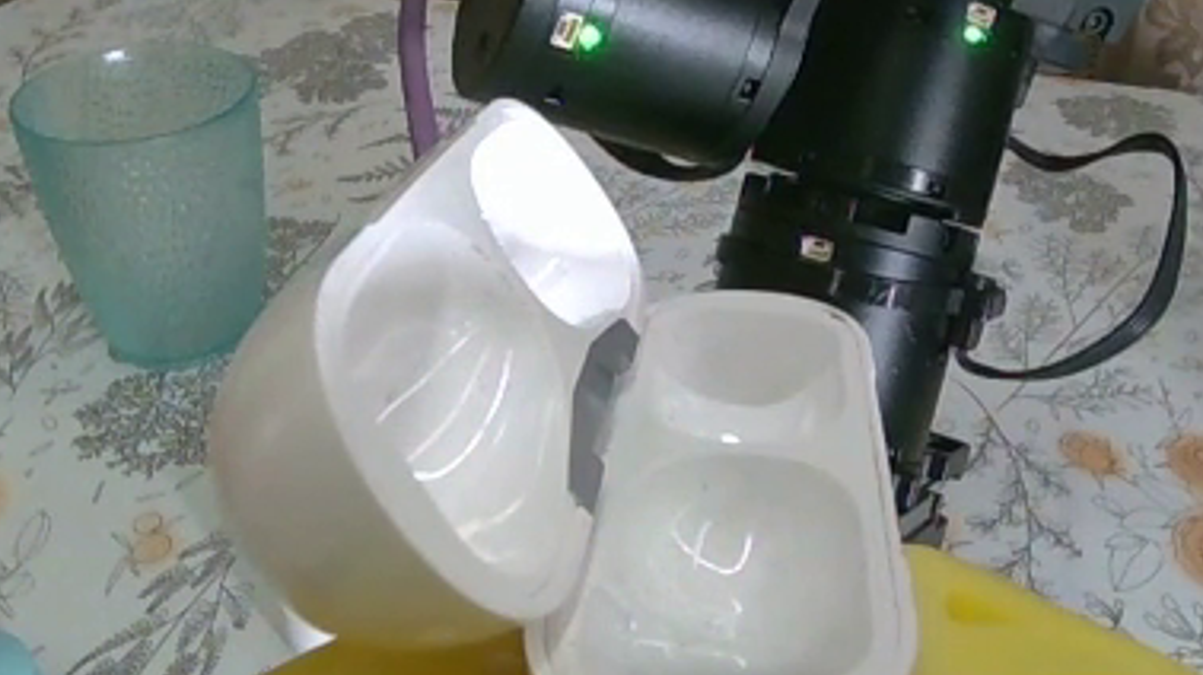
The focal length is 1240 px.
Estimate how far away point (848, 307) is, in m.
0.265
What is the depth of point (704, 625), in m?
0.067
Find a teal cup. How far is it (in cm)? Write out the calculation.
Location: (195, 246)
Edges: (123, 50), (192, 361)
Size in the image = √((192 − 123)² + (361 − 50)²) = 319 px
Physical size ≈ 11.2 cm
Distance = focal length × physical size ÷ size in the image = 1240 × 11.2 ÷ 319 = 43.5 cm
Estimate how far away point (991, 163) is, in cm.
27.5
